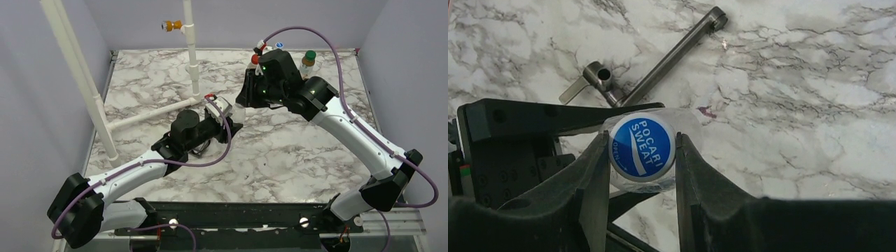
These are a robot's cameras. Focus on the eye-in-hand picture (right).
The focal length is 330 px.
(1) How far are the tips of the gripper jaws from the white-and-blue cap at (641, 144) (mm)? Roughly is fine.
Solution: roughly 10 millimetres
